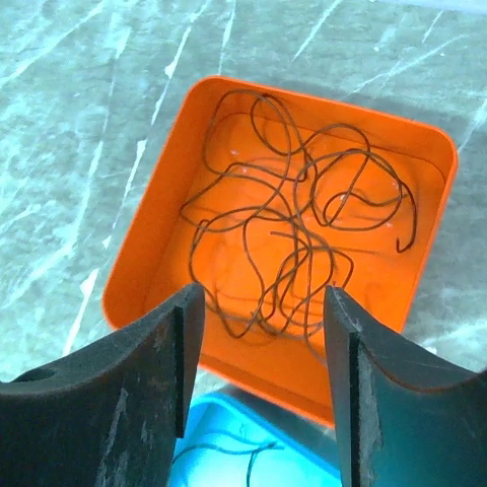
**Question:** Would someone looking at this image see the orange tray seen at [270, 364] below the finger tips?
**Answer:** yes

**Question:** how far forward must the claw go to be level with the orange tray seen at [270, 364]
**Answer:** 2.0 in

